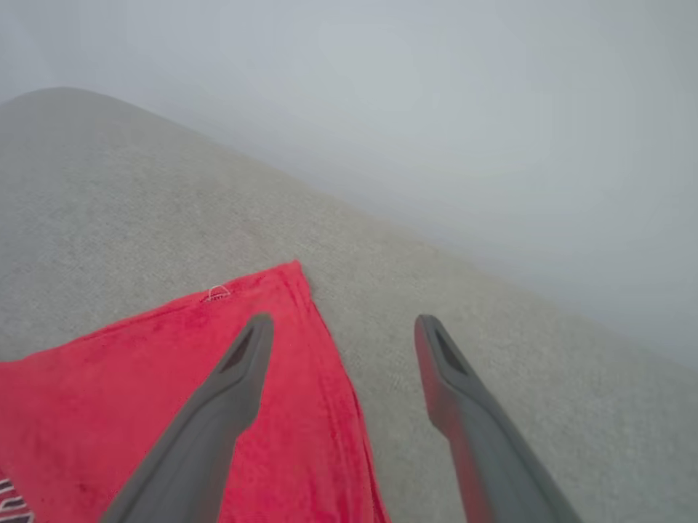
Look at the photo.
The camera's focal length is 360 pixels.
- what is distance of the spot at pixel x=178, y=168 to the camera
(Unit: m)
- 0.366 metres.
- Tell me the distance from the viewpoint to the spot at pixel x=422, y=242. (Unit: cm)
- 34.6 centimetres.
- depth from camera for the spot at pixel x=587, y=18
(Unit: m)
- 0.271 metres.
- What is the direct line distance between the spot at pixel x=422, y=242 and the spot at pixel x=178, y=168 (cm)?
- 26.0 centimetres.
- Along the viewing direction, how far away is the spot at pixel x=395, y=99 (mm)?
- 404 millimetres.
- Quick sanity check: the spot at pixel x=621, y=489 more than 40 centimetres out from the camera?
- No.
